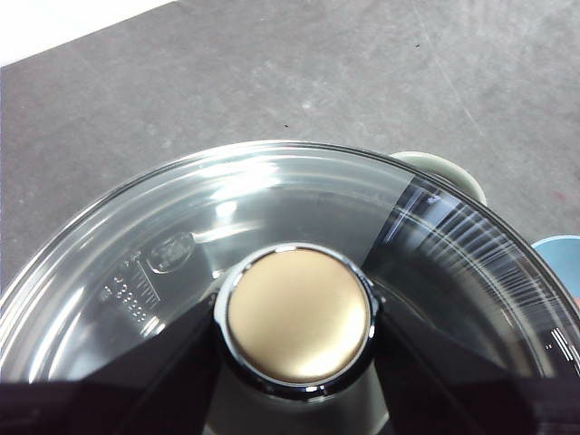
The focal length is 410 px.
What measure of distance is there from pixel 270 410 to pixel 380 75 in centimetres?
45.1

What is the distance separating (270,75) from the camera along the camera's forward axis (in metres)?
0.490

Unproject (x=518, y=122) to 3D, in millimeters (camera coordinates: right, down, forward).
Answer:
(239, -103, 446)

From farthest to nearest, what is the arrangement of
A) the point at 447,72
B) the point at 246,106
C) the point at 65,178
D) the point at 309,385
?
the point at 447,72 → the point at 246,106 → the point at 65,178 → the point at 309,385

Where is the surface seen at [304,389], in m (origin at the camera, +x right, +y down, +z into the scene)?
(0.002, 0.041, 0.099)

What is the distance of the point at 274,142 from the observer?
19.9 centimetres

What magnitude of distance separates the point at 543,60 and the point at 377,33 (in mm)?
208

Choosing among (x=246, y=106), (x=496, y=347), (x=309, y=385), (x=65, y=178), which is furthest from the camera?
(x=246, y=106)

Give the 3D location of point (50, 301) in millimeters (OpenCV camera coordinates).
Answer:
(-97, 33, 162)

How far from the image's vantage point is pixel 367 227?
0.644 ft

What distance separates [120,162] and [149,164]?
1.18 inches

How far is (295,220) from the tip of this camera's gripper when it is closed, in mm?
71

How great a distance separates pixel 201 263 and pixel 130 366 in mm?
112

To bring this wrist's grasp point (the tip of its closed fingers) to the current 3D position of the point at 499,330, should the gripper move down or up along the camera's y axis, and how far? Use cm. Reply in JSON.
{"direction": "down", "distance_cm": 2.0}

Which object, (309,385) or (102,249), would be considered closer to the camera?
(309,385)

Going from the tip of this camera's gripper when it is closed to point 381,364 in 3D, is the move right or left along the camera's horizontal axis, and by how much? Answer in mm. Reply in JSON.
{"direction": "right", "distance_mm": 23}

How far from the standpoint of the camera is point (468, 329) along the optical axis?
7.10 inches

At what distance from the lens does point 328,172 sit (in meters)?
0.198

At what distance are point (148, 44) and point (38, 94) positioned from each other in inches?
5.64

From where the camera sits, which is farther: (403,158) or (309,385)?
(403,158)

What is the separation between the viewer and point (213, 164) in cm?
19.4

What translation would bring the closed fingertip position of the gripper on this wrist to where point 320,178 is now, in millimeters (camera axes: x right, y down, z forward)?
(12, -46, 66)

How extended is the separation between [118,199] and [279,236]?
0.244 ft

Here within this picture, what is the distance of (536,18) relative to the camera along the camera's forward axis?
57.2cm

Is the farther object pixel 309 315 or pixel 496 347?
pixel 496 347

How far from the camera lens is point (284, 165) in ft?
0.650

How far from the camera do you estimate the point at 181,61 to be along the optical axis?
1.657 ft
